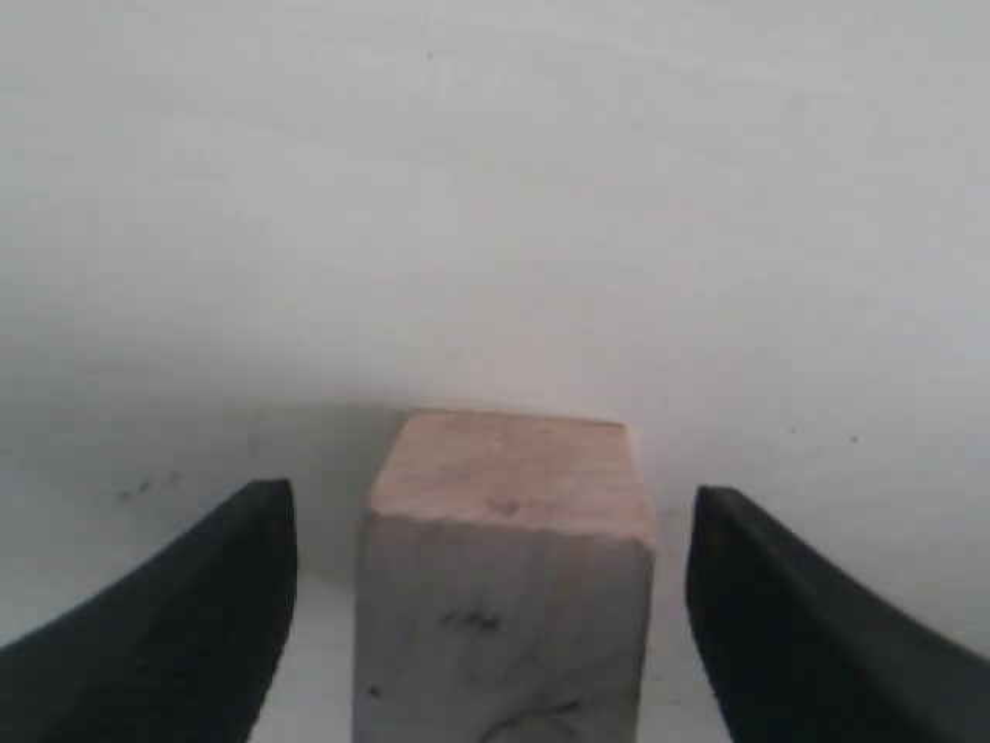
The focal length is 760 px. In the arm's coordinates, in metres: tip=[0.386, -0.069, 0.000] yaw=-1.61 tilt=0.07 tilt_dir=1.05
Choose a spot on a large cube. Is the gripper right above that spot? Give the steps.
Large cube: pixel (506, 564)
Spot straight below the gripper: (502, 540)
Error right in the picture ≈ 0.001 m
Error up in the picture ≈ 0.008 m (measured in the arm's xy plane; from this camera angle, the point appears below the landing spot)
Picture right, in the arm's axes = (cos(yaw), sin(yaw)) = (cos(-1.61), sin(-1.61)) = (-0.039, -0.999)
Picture up, in the arm's axes = (-sin(yaw), cos(yaw)) = (0.999, -0.039)
Move = error right × picture right + error up × picture up = 0.001 × (-0.039, -0.999) + 0.008 × (0.999, -0.039) = (0.008, -0.001) m
Goal = tip + move = (0.386, -0.069) + (0.008, -0.001) = (0.394, -0.070) m
Length of the move = √(0.008² + (-0.001)²) = 0.008 m
Lined up (within 0.02 m)? 0.008 < 0.02, so yes
